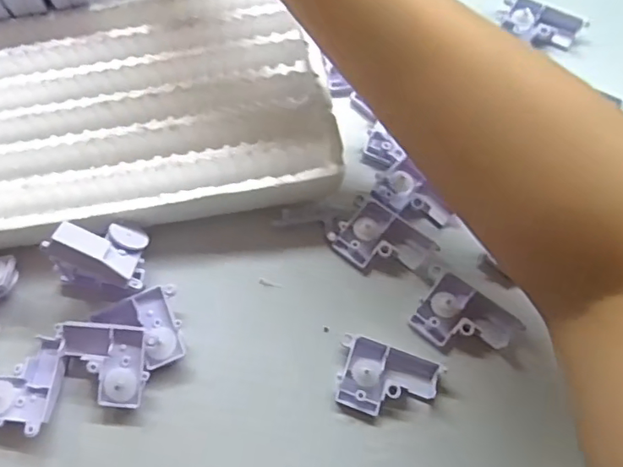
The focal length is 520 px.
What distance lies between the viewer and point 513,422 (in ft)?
0.916

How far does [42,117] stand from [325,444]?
254 mm

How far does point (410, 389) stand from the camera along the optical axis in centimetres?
27.6

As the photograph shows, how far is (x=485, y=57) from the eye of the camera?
0.223m

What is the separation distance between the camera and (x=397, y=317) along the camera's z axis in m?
0.297

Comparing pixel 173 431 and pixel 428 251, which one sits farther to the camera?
pixel 428 251

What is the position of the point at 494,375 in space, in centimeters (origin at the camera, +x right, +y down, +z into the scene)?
(9.2, 7.4, 28.9)

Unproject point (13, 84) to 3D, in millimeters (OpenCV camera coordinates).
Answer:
(-191, -96, 308)

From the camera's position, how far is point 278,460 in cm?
26.3

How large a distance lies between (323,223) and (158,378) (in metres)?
0.127

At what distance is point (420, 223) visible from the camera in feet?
1.042

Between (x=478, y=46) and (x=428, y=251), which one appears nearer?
(x=478, y=46)

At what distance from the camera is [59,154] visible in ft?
0.974

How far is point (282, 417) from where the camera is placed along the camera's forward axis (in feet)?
0.887

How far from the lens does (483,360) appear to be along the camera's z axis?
0.955 ft

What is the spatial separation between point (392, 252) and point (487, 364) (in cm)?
7.5

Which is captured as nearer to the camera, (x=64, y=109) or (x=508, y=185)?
(x=508, y=185)

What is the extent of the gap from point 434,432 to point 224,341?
0.116m

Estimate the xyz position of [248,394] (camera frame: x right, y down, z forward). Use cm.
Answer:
(-3.4, 8.5, 27.3)

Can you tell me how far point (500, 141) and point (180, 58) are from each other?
0.669ft

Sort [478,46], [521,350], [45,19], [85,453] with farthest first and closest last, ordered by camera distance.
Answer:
[45,19], [521,350], [85,453], [478,46]

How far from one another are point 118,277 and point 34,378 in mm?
75

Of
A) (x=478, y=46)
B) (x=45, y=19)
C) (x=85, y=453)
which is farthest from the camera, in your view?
(x=45, y=19)
